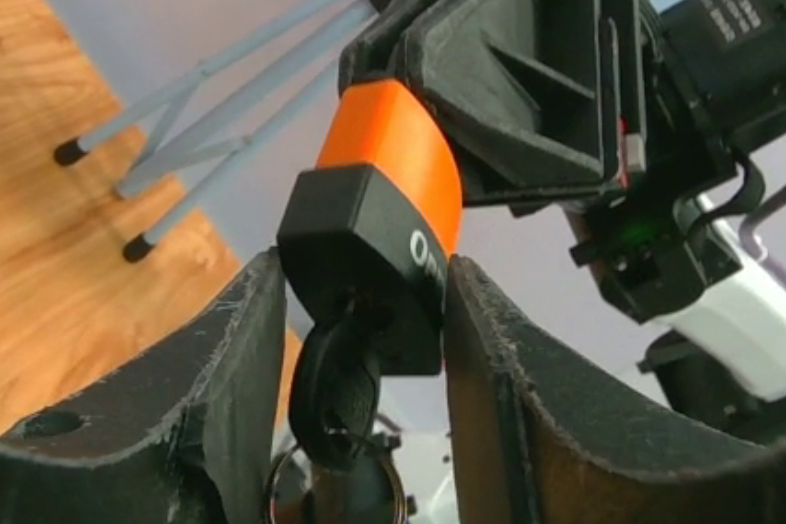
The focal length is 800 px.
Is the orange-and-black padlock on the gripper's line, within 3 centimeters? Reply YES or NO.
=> YES.
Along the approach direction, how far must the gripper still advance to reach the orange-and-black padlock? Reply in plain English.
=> For the fingertips to be even with the orange-and-black padlock, the arm must advance 1.0 centimeters.
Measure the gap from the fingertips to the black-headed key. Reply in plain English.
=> The separation between the fingertips and the black-headed key measures 2.5 centimeters.
